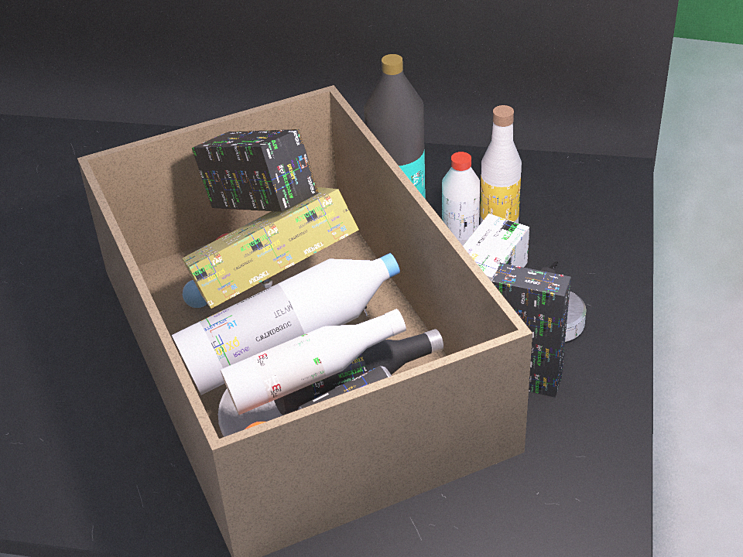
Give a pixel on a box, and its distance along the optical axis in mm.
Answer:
[255, 170], 1612 mm

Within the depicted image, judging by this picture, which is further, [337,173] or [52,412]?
[337,173]

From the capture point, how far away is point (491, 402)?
4.816 ft

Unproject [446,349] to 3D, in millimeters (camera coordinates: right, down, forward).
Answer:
(105, 100, 1690)

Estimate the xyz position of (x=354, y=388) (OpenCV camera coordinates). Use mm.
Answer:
(-22, 136, 1483)

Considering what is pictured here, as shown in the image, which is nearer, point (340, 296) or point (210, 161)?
point (340, 296)

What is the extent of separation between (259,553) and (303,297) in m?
0.331

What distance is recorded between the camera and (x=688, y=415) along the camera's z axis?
2.699 metres

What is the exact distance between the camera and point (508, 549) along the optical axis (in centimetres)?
145.5

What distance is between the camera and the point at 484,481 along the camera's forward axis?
1.533 m

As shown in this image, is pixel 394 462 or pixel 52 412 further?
pixel 52 412

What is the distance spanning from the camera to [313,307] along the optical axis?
1565 millimetres

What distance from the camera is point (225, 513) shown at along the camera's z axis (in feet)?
4.534

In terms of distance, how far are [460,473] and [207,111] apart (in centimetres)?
98.0

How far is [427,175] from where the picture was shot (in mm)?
2012

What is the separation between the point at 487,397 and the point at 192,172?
61.6 centimetres

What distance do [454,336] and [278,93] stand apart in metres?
0.727

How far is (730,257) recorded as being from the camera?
10.119ft
